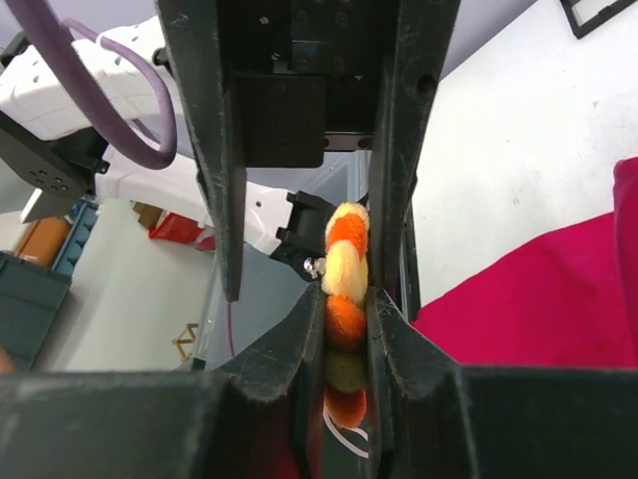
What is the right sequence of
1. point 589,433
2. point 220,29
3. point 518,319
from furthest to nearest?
point 518,319, point 220,29, point 589,433

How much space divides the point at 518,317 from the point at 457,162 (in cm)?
23.5

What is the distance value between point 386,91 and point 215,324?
847 millimetres

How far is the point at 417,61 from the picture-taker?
0.158 metres

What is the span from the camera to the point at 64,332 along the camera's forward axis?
7.293 feet

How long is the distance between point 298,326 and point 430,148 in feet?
1.834

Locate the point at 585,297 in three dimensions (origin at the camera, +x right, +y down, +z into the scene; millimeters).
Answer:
(216, 47, 348)

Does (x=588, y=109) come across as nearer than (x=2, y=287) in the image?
Yes

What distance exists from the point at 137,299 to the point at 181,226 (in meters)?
0.474

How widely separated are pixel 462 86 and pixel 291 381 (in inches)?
24.69

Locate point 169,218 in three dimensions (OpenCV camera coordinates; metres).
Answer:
(-0.846, -0.122, 2.644)

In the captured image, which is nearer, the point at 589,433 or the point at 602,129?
the point at 589,433

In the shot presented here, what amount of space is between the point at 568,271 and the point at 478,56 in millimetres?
375

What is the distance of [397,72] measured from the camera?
0.521 ft

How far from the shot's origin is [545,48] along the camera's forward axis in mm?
513

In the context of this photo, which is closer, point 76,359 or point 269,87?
point 269,87

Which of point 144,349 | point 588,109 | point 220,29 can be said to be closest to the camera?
point 220,29

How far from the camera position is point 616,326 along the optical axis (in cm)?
31.2

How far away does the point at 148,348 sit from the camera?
7.796ft

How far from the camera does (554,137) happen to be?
1.470 ft

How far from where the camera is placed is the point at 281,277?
804mm

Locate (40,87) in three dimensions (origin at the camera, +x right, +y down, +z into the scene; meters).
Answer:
(-0.210, -0.115, 0.357)

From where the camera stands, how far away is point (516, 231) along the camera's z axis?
1.436 feet
